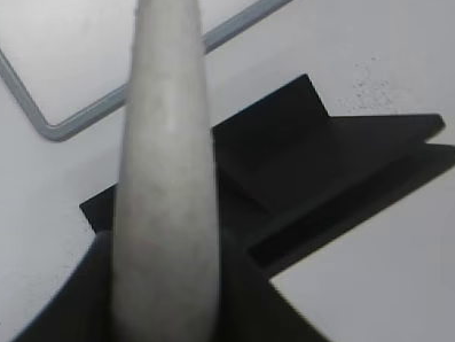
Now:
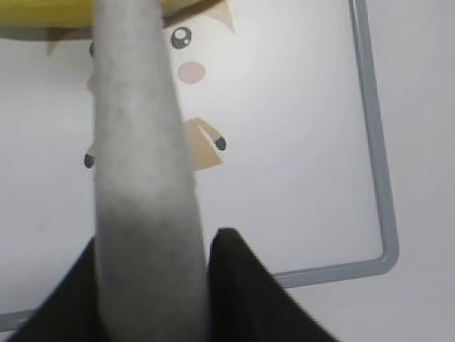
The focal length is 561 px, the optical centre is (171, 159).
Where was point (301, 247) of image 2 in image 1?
out of view
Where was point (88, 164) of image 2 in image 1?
out of view
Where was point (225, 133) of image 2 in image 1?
out of view
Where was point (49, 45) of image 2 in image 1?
out of view
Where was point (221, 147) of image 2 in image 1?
out of view
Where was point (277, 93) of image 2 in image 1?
out of view
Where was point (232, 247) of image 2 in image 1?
on the gripper
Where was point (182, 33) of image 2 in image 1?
out of view
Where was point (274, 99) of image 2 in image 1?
out of view
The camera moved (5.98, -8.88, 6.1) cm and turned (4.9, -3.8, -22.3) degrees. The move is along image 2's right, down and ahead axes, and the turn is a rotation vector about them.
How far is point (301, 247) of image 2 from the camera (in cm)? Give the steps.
In image 1: out of view, so can't triangulate
Depth by eye ≈ 27.0 cm
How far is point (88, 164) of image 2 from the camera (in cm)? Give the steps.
In image 1: out of view, so can't triangulate
Depth by eye ≈ 26.6 cm
